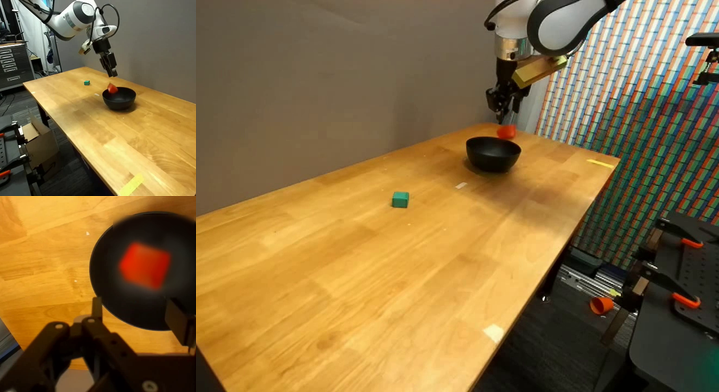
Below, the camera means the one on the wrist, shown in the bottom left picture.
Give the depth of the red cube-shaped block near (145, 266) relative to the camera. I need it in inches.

The camera is 11.8 inches from the red cube-shaped block near (145, 266).

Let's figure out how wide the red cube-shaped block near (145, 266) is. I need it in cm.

roughly 7.0 centimeters

